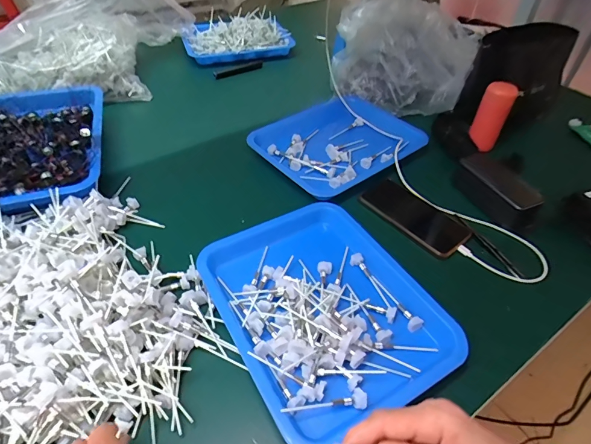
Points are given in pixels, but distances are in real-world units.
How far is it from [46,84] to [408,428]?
91.3 centimetres

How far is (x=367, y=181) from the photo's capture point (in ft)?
2.11

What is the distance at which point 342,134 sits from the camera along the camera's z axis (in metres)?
0.78

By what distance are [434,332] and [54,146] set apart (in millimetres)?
634

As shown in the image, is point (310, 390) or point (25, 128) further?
point (25, 128)

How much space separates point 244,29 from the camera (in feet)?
3.32

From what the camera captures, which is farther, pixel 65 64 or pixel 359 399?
pixel 65 64

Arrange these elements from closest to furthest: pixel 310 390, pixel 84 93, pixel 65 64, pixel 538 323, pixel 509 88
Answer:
pixel 310 390, pixel 538 323, pixel 509 88, pixel 84 93, pixel 65 64

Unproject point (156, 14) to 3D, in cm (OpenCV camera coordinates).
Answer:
(-34.9, -52.2, 94.6)

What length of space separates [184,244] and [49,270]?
1.423 feet

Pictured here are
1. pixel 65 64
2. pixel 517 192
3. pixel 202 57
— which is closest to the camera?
pixel 517 192

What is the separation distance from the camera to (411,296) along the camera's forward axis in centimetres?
45.9

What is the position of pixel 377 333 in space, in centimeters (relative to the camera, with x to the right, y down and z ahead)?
(9.5, 12.8, 43.2)

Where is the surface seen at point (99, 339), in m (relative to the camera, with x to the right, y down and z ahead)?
(-0.192, 0.115, 0.368)

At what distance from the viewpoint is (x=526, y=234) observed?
555 millimetres

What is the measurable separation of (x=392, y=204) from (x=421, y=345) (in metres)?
0.25

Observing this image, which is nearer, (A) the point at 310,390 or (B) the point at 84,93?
(A) the point at 310,390

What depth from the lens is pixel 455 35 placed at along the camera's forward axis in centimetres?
82.8

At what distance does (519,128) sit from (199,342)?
0.80 meters

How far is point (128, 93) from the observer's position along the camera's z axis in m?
0.84

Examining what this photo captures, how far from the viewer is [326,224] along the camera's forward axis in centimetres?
56.1

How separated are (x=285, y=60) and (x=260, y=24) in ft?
0.43

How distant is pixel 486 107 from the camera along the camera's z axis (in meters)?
0.69
